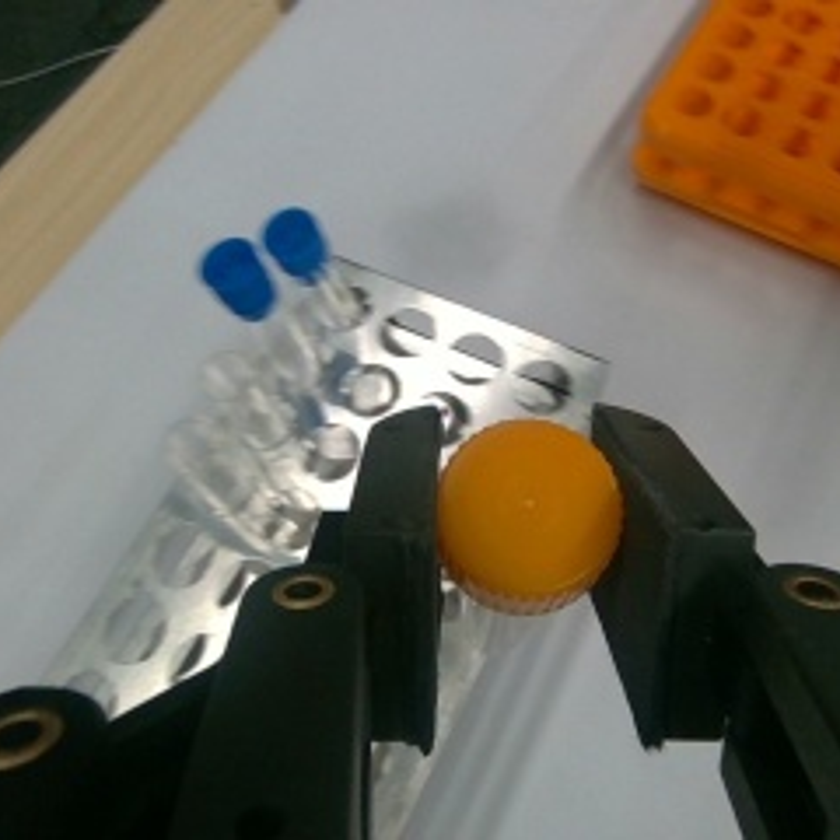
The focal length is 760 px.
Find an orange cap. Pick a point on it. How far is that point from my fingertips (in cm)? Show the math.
Where the fingertips would meet: at (509, 470), depth: about 11.4 cm
Orange cap: at (530, 491), depth: about 8.8 cm
Ahead = object depth - fingertip depth = 8.8 - 11.4 = -2.6 cm
Right of the fingertips: about 0.0 cm
Down from the fingertips: about 0.1 cm
Distance = sqrt(ahead^2 + right^2 + down^2) = sqrt((-2.6)^2 + 0.0^2 + 0.1^2) = 2.6 cm
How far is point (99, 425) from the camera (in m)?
0.322
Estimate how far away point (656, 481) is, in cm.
8.5
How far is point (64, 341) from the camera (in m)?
0.340
